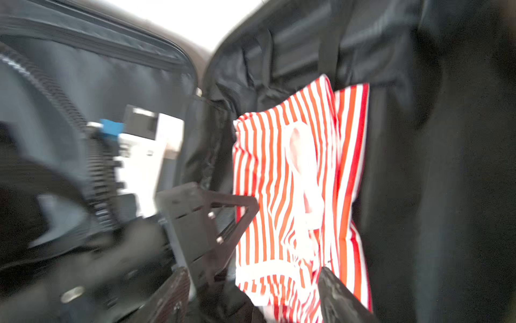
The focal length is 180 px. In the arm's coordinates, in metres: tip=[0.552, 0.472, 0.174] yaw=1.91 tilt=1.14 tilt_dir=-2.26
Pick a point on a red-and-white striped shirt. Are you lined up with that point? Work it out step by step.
Red-and-white striped shirt: at (296, 238)
Where the gripper would land if lowered straight down: (340, 270)
Error right in the image ≈ -0.039 m
Error up in the image ≈ 0.029 m
Image right, in the arm's axes = (cos(yaw), sin(yaw)) = (cos(1.91), sin(1.91)) = (-0.333, 0.943)
Image up, in the arm's axes = (-sin(yaw), cos(yaw)) = (-0.943, -0.333)
Move = error right · image right + error up · image up = -0.039 · (-0.333, 0.943) + 0.029 · (-0.943, -0.333) = (-0.014, -0.046) m
Goal = tip + move = (0.552, 0.472) + (-0.014, -0.046) = (0.538, 0.426) m
Distance to move = √((-0.014)² + (-0.046)²) = 0.048 m
Lined up (within 0.02 m)? 0.048 ≥ 0.02, so no
